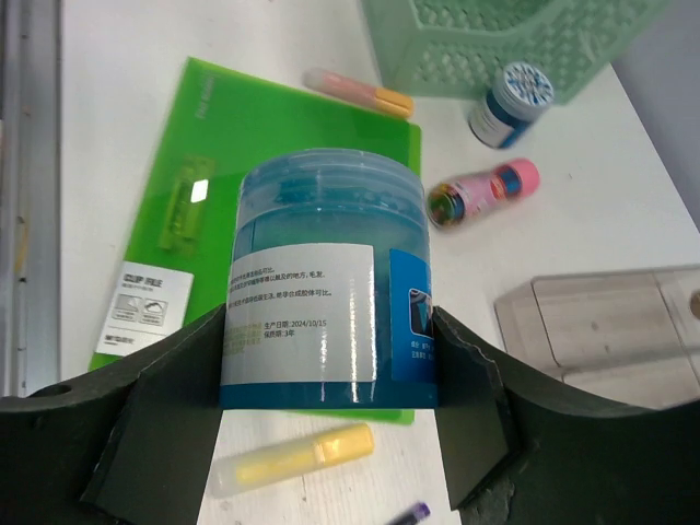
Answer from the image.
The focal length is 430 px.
closer to camera (the jar at (x=325, y=284) vs pixel (x=506, y=71)): the jar at (x=325, y=284)
range to the small blue-lidded bottle at (x=509, y=104): 0.440 m
pixel (x=125, y=306) camera distance: 0.313 m
